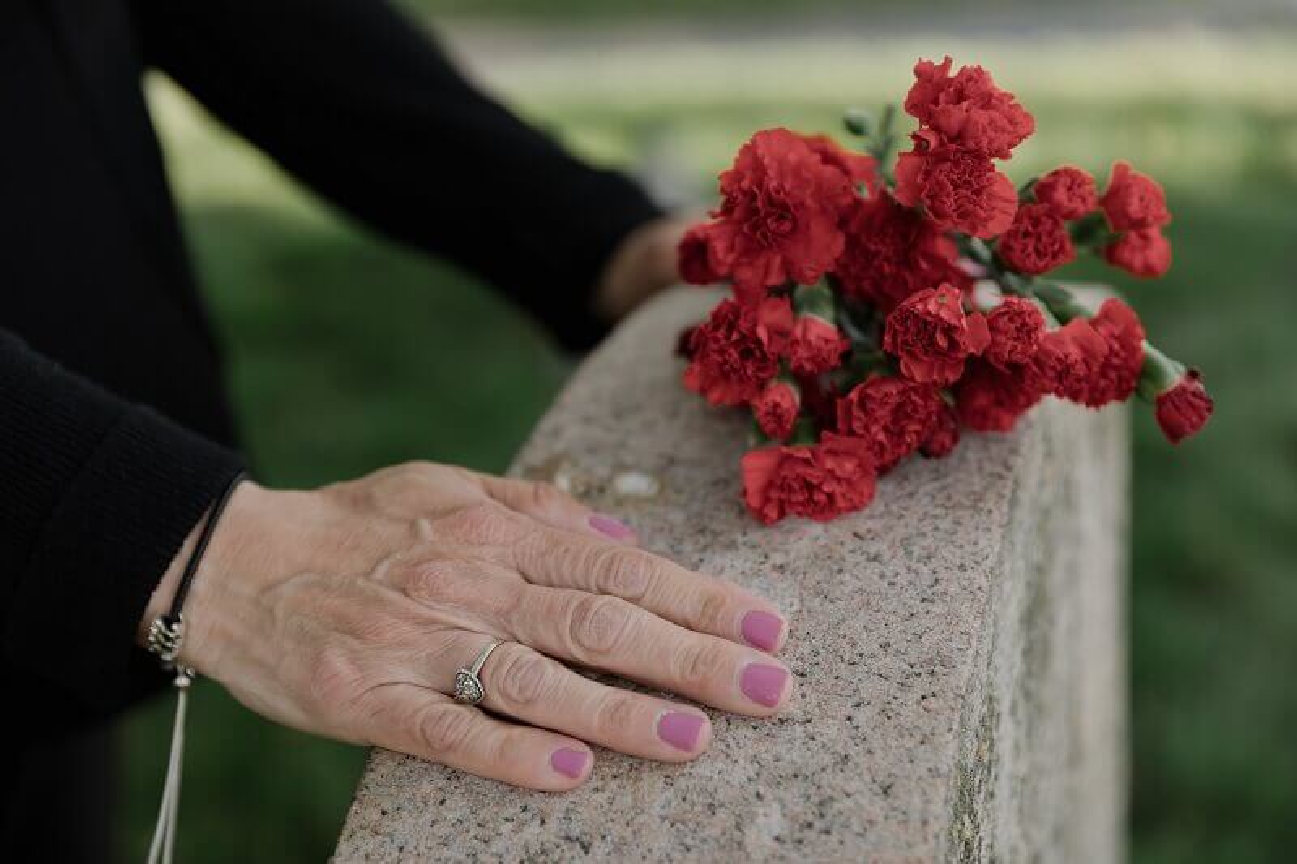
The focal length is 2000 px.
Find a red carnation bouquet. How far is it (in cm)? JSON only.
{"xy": [913, 295], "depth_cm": 61.0}
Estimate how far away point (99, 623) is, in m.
0.63
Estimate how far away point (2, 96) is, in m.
0.74
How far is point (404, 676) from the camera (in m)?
0.60
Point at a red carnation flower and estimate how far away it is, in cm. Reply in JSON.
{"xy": [779, 214], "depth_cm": 61.1}
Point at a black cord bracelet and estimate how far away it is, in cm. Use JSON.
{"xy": [174, 616], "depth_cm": 63.2}
